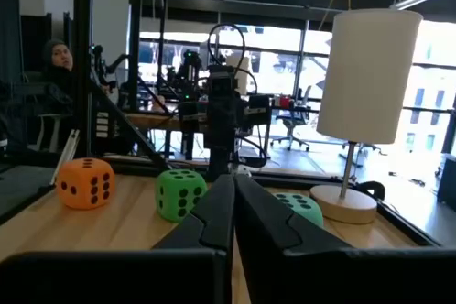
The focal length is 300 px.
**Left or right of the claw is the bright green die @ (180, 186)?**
Left.

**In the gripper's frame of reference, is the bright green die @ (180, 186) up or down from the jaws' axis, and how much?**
20.9 cm down.

